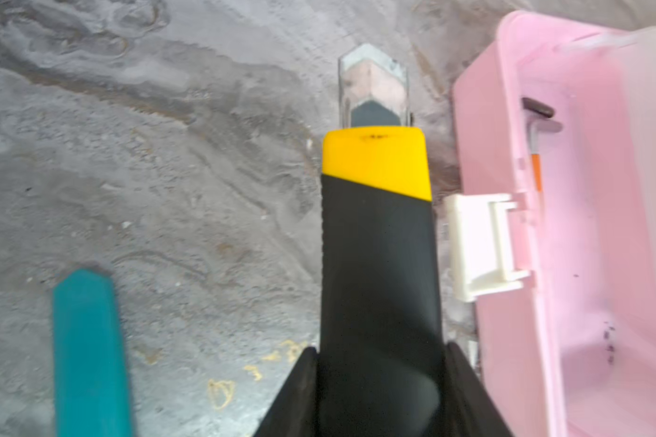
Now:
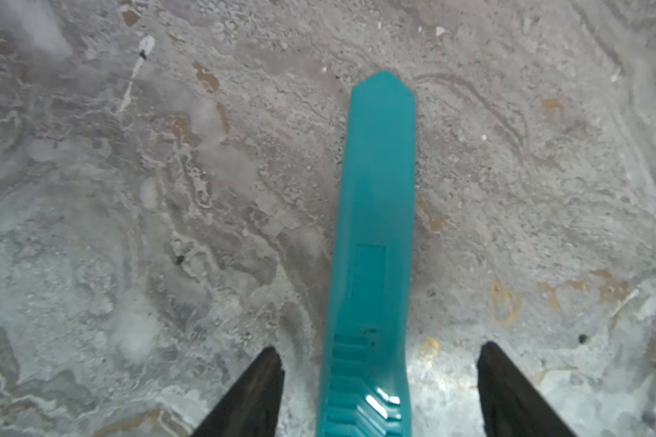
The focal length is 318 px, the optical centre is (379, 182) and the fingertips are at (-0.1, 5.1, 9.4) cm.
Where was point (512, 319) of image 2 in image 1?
[229, 401]
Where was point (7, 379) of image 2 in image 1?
out of view
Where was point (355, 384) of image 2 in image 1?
out of view
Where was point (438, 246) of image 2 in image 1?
[157, 372]
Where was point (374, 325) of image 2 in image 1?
out of view
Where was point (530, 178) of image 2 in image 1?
[219, 299]
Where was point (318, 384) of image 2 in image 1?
out of view
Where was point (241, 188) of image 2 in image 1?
out of view
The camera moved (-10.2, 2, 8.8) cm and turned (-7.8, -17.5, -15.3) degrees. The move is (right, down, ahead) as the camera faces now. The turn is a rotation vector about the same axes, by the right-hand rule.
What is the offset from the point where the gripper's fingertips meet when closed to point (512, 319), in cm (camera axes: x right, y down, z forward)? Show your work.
Match in image 1: (229, 401)
Lens distortion: small
With the camera's turn undone = (229, 401) rotated by (7.8, 17.5, 15.3) degrees = (304, 298)
Parallax in x = 304 - 512 = -208 px
Pixels from centre = 304 - 379 = -75 px
Depth = (focal length * move right - pixels from centre * move ahead) / parallax = (318 * (-10.2) - (-75) * 8.8) / (-208) = (-3243.6 - (-660)) / (-208) = -2583.6 / (-208) = 12.4 cm
Right of the camera ≈ 5.2 cm
Down from the camera ≈ 5.0 cm
Offset = (right, down, depth) - fingertips = (5.2, 5.0, 12.4) - (-0.1, 5.1, 9.4) = (5.3, -0.1, 3.0) cm
Between the fingers? no
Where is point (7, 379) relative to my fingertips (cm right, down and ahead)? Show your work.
Match in image 1: out of view, so can't triangulate
Estimated depth ≈ 11.6 cm
Right of the camera ≈ -13.7 cm
Down from the camera ≈ 6.7 cm
Offset = (right, down, depth) - fingertips = (-13.7, 6.7, 11.6) - (-0.1, 5.1, 9.4) = (-13.6, 1.6, 2.2) cm
Between the fingers? no
